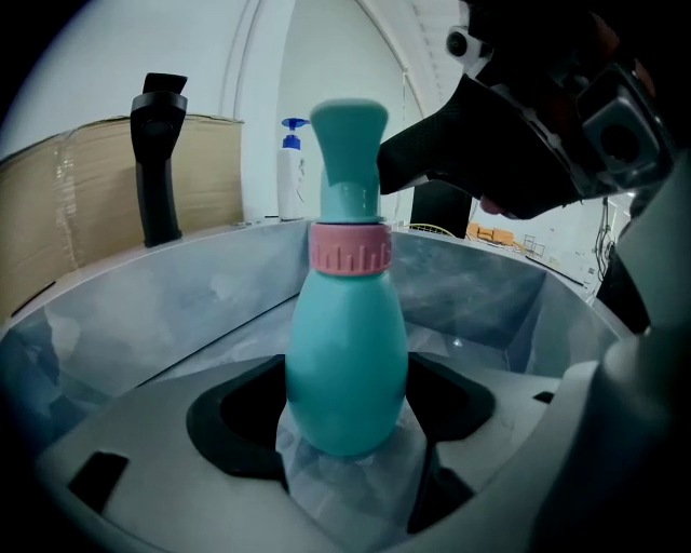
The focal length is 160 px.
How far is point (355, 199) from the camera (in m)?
0.051
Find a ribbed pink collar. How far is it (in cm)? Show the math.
Position in the image: (351, 250)
Opposite edges: (350, 225), (350, 275)
Apparent size = 275 - 225 = 50 px
Physical size: about 1.6 cm
Distance from the camera = focal length * physical size / apparent size = 160 * 1.6 / 50 = 5.1 cm
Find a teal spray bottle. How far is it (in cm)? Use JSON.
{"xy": [346, 358], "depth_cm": 5.5}
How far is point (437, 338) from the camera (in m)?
0.201
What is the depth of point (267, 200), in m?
0.342
